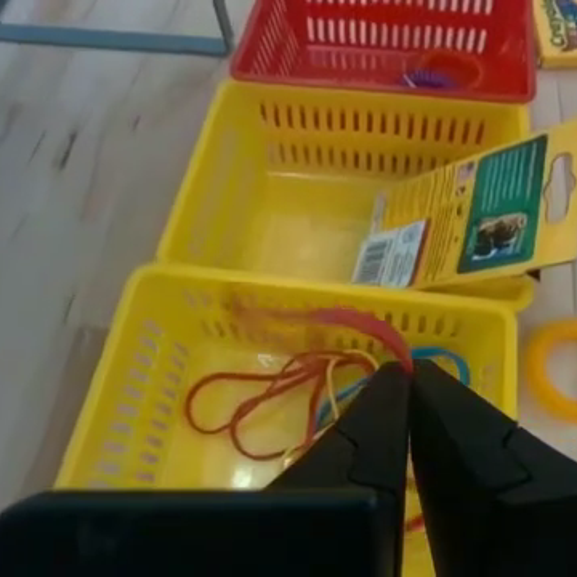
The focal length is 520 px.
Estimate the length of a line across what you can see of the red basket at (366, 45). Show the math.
True size: about 15.3 cm
Opposite edges: (238, 51), (531, 51)
Size in the image = 531 - 238 = 293 px
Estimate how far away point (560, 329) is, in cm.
25.3
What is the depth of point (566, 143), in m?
0.203
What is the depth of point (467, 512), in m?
0.067
